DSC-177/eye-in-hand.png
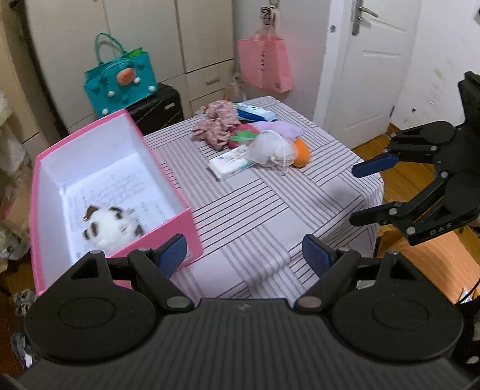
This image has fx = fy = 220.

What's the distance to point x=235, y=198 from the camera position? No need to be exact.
0.37m
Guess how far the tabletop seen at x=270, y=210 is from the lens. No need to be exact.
0.35m
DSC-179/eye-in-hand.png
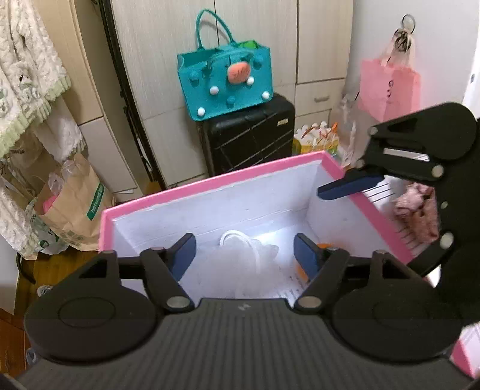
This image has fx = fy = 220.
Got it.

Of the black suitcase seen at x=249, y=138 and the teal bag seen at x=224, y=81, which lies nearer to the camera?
The teal bag
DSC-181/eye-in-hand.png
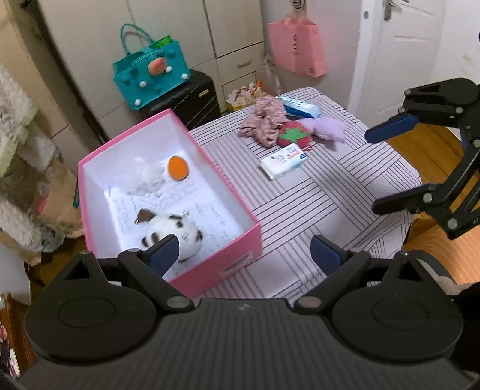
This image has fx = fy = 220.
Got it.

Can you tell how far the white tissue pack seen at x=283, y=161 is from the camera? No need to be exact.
0.40m
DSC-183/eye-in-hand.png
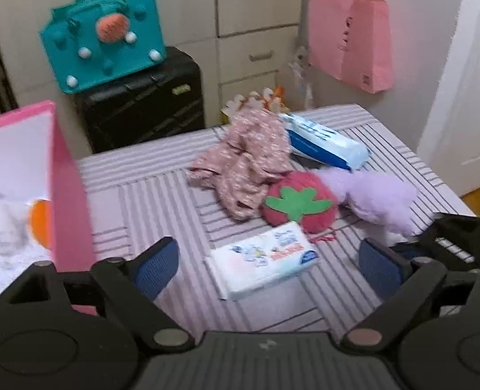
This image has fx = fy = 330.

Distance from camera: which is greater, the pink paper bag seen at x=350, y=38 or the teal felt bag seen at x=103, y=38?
The pink paper bag
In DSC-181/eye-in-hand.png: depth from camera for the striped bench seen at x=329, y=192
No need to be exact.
0.37m
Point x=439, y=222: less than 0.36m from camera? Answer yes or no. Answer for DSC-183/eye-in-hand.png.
Yes
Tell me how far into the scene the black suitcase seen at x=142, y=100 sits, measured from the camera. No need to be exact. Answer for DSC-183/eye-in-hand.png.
0.82m
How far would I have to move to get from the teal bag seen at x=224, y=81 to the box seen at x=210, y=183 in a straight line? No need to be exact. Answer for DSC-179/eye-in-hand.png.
0.56m
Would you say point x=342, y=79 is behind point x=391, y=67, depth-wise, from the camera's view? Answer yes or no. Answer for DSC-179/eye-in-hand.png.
Yes
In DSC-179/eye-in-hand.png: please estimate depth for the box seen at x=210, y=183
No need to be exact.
0.18m
